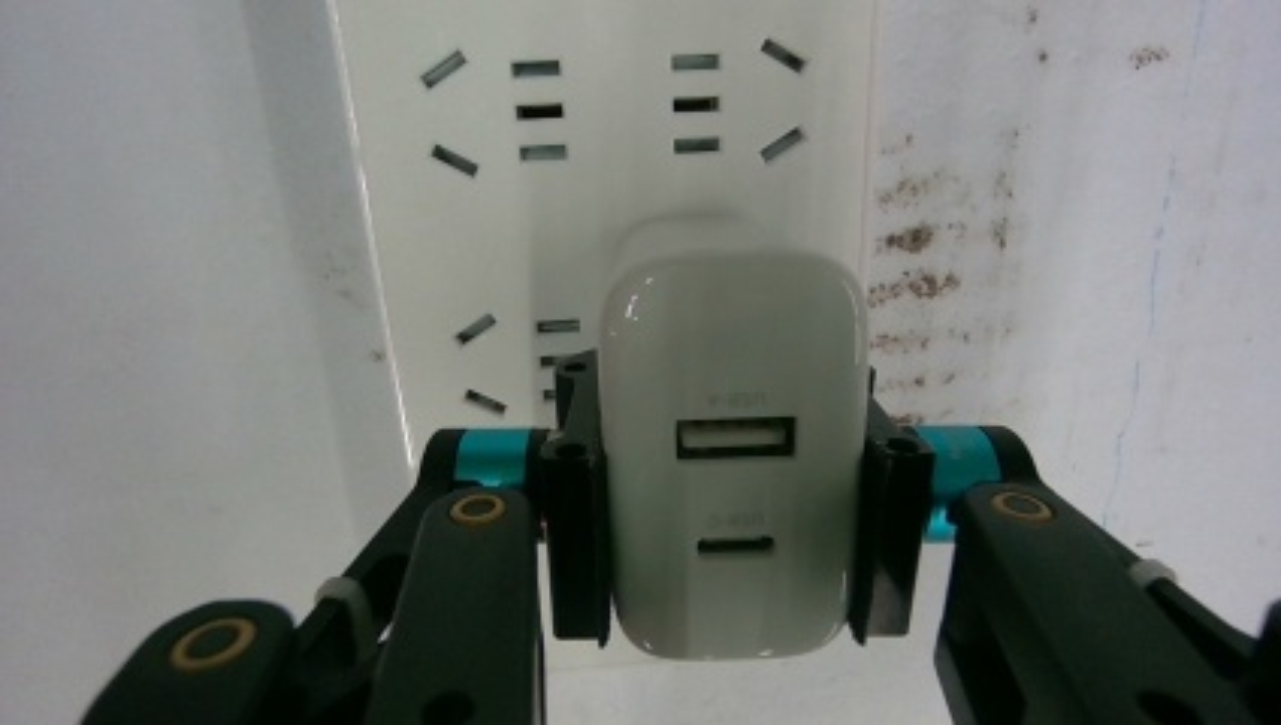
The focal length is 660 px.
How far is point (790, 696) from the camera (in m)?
0.183
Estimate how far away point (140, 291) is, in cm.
13.6
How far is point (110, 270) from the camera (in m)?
0.134
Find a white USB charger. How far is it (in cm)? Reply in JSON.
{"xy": [732, 481], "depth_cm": 7.7}
